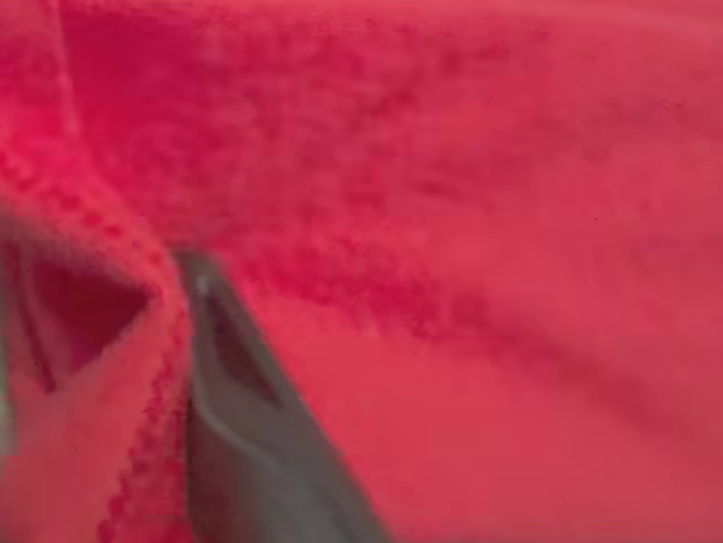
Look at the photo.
- pixel <79, 351> z-depth: 3.8 in
- measured distance pixel <533, 323> to pixel <686, 0>: 3.4 in
- dist pixel <530, 405> to pixel <722, 530>: 1.3 in
- camera depth of pixel <530, 405>: 5.2 in
